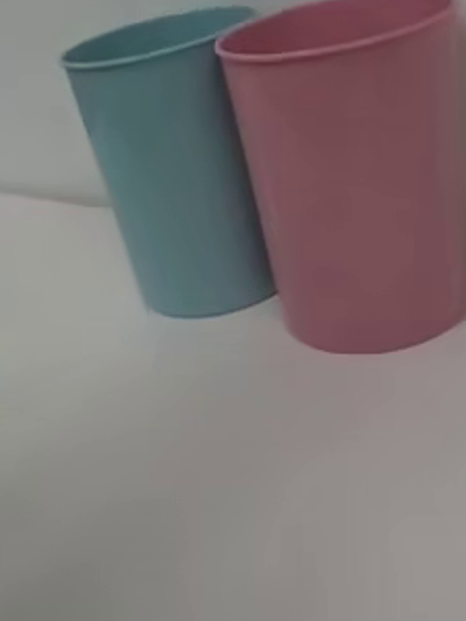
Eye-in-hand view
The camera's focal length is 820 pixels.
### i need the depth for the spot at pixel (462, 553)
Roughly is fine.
42 cm.

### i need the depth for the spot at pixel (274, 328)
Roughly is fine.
67 cm.

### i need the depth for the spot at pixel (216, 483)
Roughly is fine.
51 cm.

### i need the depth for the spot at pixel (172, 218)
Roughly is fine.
66 cm.

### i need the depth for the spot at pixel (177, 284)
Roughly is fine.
70 cm.

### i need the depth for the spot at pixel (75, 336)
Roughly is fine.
72 cm.

